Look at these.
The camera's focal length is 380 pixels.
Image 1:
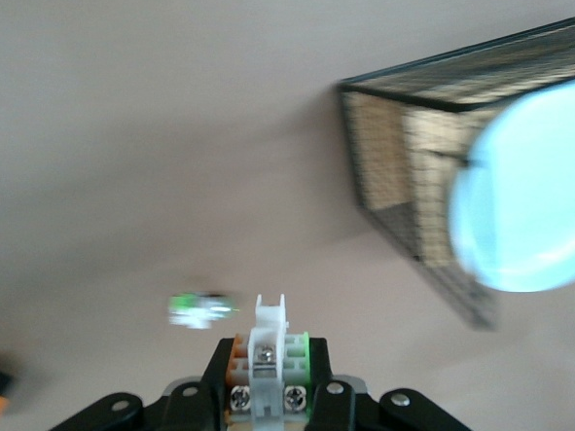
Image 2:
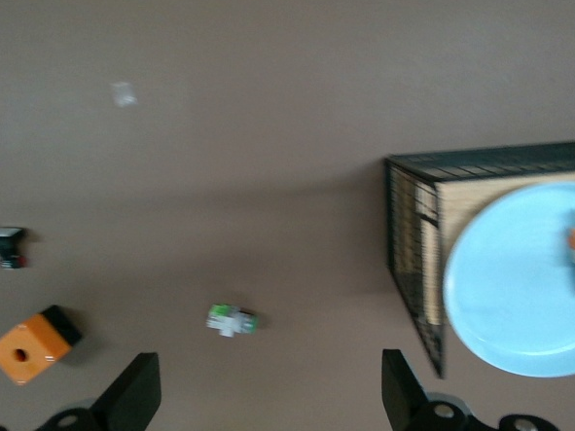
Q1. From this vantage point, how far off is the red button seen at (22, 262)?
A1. Approx. 58.2 cm.

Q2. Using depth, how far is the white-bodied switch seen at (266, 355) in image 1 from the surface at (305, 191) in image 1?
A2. Approx. 33.7 cm.

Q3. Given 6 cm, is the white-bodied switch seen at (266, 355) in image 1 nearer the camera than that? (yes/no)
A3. No.

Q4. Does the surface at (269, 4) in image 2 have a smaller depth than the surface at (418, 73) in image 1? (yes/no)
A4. No.

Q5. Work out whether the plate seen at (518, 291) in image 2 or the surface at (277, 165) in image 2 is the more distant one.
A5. The surface at (277, 165) in image 2.

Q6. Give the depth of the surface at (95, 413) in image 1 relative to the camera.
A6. Approx. 10.6 cm.

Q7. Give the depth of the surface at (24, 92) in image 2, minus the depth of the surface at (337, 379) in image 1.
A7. 40.2 cm.

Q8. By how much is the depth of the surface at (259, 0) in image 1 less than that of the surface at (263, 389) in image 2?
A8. 21.9 cm.

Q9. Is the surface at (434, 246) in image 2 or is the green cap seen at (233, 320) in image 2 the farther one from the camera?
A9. The green cap seen at (233, 320) in image 2.

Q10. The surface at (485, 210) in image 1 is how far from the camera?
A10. Approx. 30.2 cm.

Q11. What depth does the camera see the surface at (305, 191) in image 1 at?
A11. Approx. 45.5 cm.

